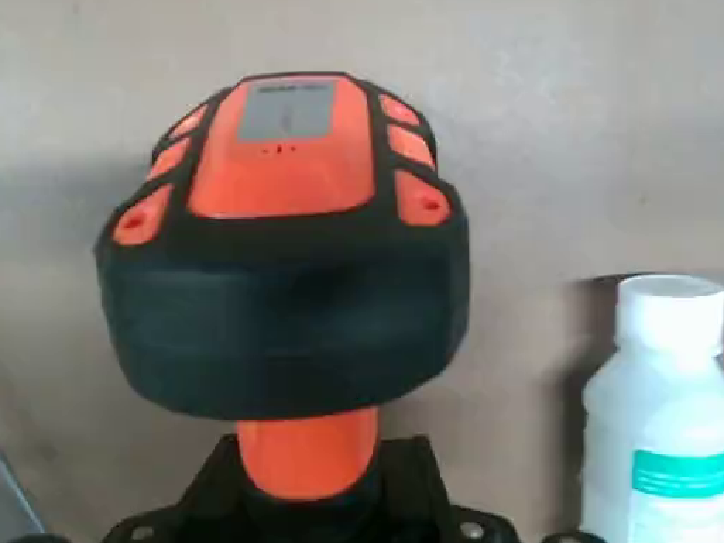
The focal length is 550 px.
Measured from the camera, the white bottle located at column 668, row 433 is 16 cm away.
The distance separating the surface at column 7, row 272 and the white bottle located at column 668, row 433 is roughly 21 cm.
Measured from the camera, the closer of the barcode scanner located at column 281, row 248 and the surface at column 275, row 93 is the barcode scanner located at column 281, row 248.
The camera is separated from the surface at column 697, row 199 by 18 cm.
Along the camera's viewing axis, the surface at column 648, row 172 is 18 cm out.
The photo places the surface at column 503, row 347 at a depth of 19 cm.
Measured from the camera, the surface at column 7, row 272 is 18 cm away.
